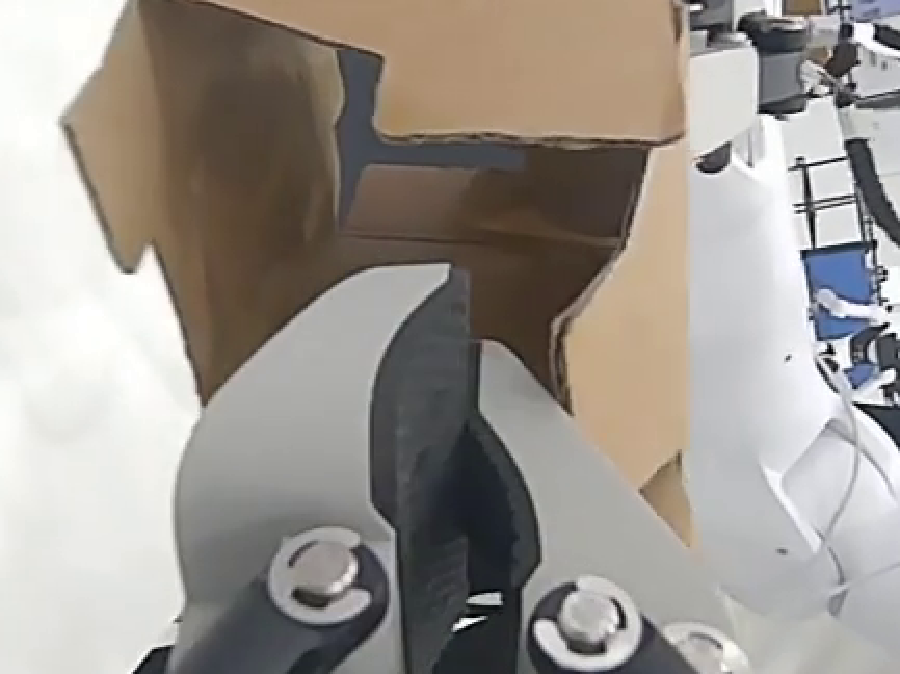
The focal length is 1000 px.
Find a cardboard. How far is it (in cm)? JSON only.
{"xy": [227, 154], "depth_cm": 15.8}
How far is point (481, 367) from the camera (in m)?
0.13
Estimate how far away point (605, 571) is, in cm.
9.5
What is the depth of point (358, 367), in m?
0.11
